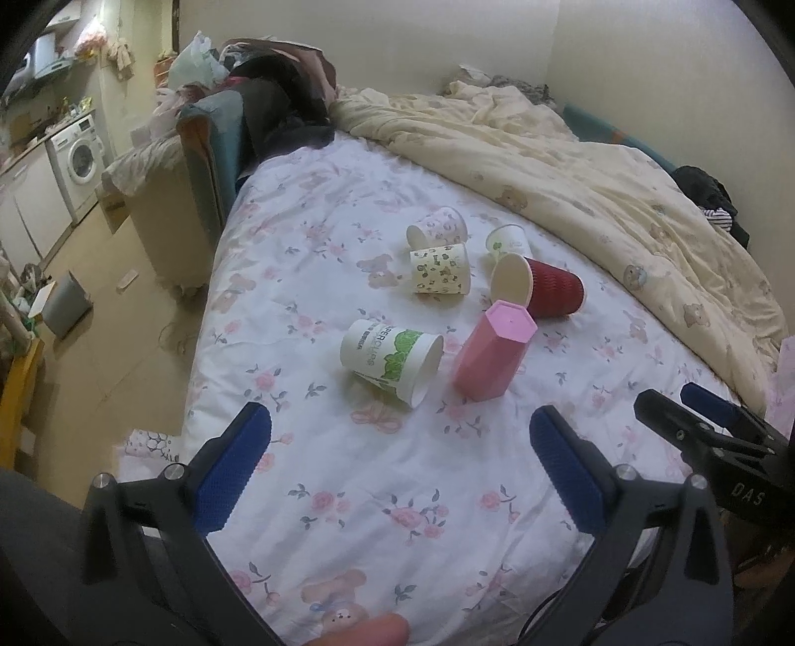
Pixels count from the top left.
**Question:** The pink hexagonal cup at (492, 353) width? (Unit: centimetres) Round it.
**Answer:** 5

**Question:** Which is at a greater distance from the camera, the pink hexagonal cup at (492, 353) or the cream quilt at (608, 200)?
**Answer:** cream quilt

